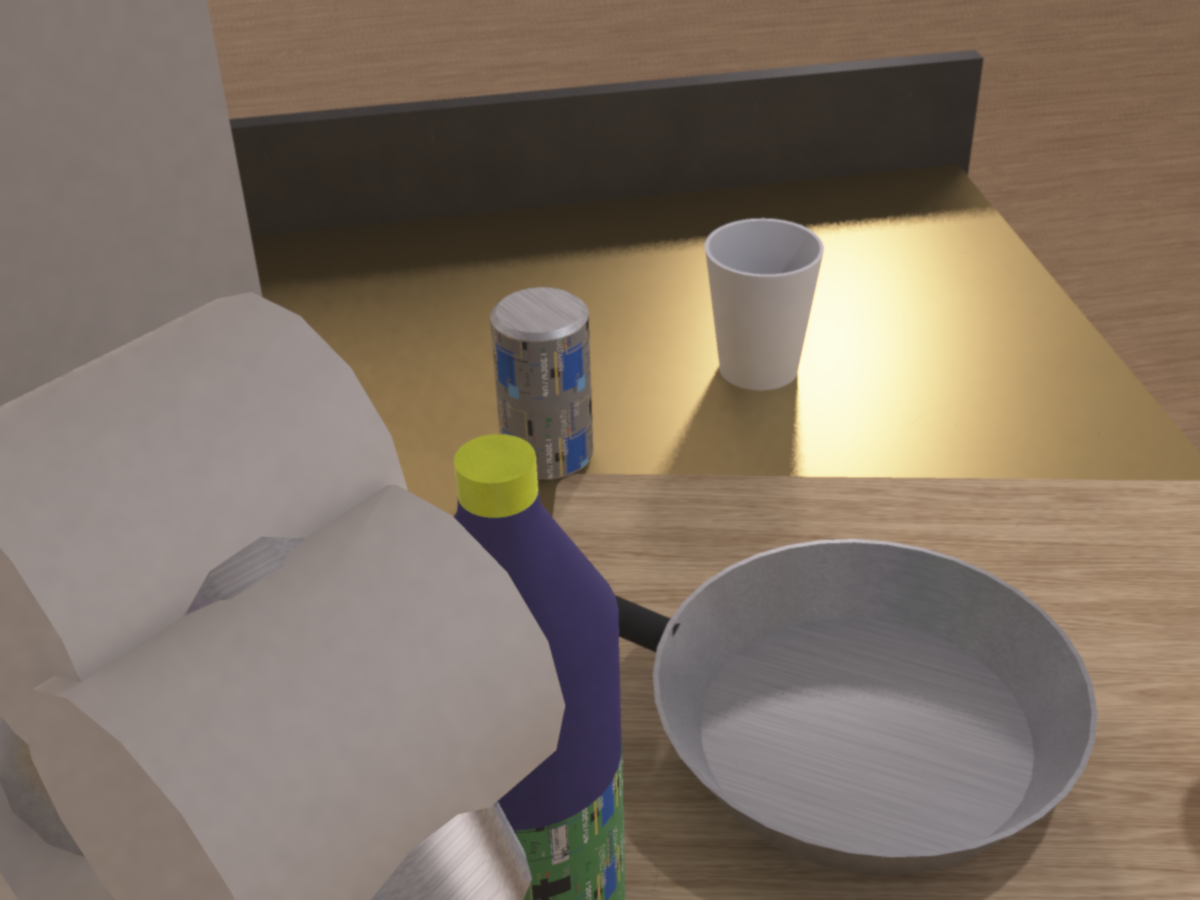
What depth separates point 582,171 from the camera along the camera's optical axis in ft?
4.466

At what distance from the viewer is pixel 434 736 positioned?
39.1cm

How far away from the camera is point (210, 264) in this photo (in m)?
0.589

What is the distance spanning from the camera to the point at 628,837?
2.591ft

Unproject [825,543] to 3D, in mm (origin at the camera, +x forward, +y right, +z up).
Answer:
(910, 138, -57)

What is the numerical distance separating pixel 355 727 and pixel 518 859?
82 millimetres

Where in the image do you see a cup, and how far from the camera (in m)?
(761, 303), 1.068 m

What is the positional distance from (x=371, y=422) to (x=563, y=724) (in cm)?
19.0

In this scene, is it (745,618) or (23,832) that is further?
(745,618)

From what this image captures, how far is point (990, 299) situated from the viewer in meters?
1.222

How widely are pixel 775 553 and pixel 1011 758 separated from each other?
18.2 cm

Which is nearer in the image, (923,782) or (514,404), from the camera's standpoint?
(923,782)

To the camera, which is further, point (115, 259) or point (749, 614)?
point (749, 614)

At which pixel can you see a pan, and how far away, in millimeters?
(870, 702), 858 millimeters

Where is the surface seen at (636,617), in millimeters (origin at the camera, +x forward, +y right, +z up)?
(858, 21, -97)

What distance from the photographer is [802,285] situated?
1.066 metres

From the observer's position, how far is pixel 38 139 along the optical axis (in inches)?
21.27

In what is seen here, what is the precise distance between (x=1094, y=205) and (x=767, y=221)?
2.243 metres

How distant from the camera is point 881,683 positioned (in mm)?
870
